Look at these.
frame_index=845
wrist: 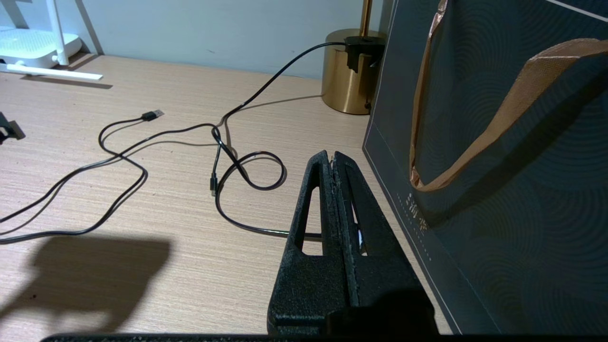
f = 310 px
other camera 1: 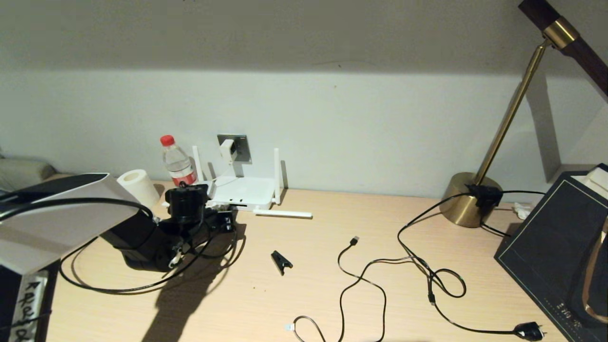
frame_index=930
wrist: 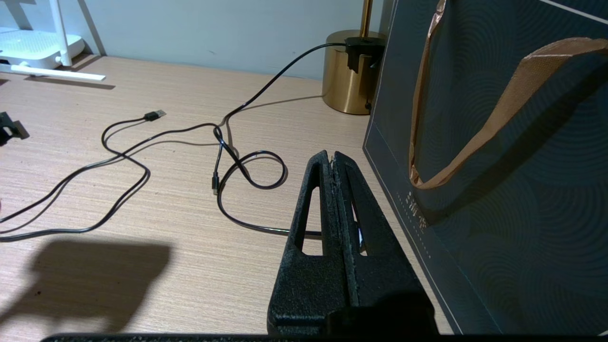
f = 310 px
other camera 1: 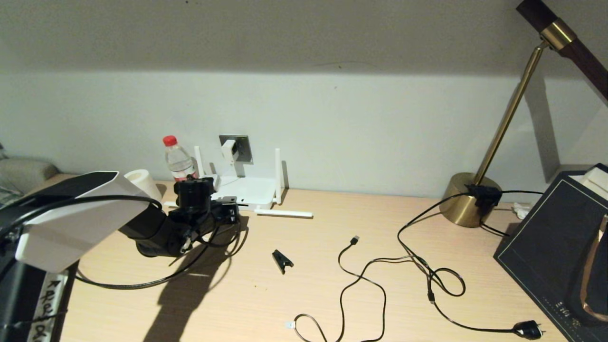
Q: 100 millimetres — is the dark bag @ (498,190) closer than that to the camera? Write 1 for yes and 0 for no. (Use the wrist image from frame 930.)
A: 0
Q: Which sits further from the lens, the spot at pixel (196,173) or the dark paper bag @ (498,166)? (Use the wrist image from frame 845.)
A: the spot at pixel (196,173)
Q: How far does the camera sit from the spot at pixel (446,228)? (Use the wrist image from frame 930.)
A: 271 millimetres
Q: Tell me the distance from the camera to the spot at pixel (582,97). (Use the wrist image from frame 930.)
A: 150 millimetres
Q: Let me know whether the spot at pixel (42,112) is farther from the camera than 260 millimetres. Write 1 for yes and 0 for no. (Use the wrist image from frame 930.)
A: 1
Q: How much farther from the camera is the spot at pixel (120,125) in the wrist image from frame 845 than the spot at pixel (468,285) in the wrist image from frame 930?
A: 218 millimetres
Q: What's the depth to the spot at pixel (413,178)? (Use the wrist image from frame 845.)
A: 269 millimetres
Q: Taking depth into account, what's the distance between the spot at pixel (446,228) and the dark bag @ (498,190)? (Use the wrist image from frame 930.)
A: 74 millimetres
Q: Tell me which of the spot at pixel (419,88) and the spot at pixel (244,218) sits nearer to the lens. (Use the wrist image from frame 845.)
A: the spot at pixel (419,88)
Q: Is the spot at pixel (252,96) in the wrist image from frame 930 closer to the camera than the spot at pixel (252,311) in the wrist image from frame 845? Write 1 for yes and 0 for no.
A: 0
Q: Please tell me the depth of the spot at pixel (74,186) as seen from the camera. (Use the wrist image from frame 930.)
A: 376 millimetres
